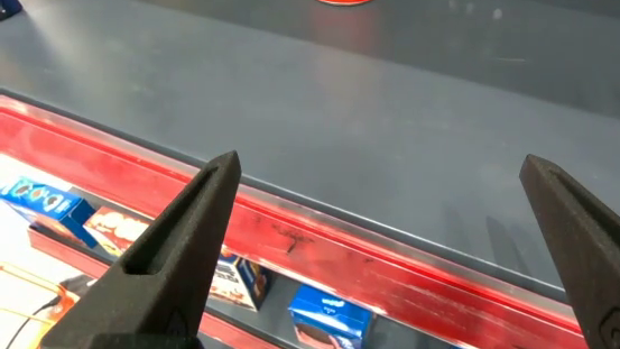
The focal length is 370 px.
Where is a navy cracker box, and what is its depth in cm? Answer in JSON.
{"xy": [332, 322], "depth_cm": 40.6}
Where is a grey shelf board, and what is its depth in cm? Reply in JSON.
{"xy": [385, 102], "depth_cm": 22.8}
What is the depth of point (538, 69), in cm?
24.9
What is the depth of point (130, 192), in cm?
21.3
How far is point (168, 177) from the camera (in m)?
0.193
